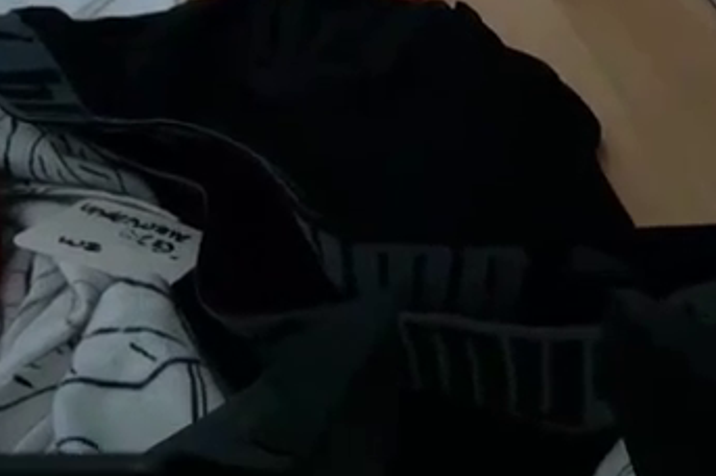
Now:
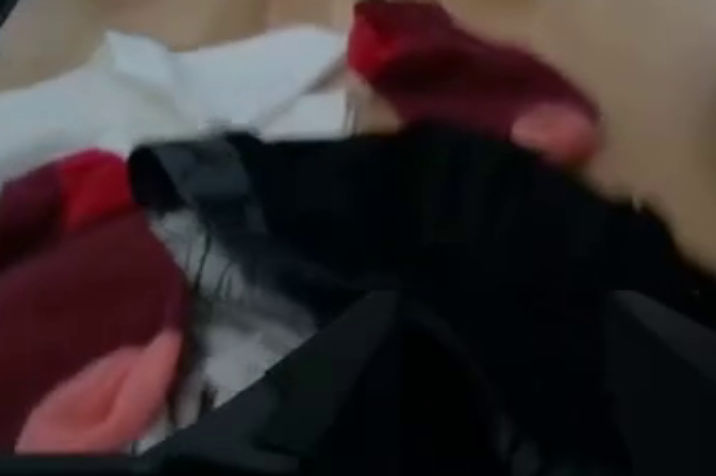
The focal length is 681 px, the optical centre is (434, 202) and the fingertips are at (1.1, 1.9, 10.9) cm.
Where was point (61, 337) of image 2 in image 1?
out of view
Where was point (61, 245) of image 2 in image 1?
out of view
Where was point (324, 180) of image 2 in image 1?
[139, 46]
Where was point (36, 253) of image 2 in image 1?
out of view
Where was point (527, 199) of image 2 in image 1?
[342, 23]
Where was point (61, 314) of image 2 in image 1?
out of view
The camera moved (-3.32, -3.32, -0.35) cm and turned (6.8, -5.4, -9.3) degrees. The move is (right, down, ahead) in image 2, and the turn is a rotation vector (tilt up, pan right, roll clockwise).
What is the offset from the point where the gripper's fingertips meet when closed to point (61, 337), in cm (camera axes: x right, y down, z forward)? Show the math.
Same point in image 1: out of view, so can't triangulate
Depth ≈ 21.3 cm
Right of the camera = (x - centre x) · depth / focal length = (61 - 434) · 21.3 / 681 = -11.7 cm
Down from the camera = (y - centre y) · depth / focal length = (337 - 202) · 21.3 / 681 = 4.2 cm
Offset = (right, down, depth) - fingertips = (-11.7, 4.2, 21.3) - (1.1, 1.9, 10.9) = (-12.8, 2.3, 10.4) cm
Between the fingers? no
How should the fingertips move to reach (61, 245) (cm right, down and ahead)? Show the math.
Same point in image 1: out of view, so can't triangulate
Depth ≈ 25.0 cm
Right of the camera = (x - centre x) · depth / focal length = (61 - 434) · 25.0 / 681 = -13.7 cm
Down from the camera = (y - centre y) · depth / focal length = (245 - 202) · 25.0 / 681 = 1.6 cm
Offset = (right, down, depth) - fingertips = (-13.7, 1.6, 25.0) - (1.1, 1.9, 10.9) = (-14.8, -0.3, 14.1) cm
Between the fingers? no
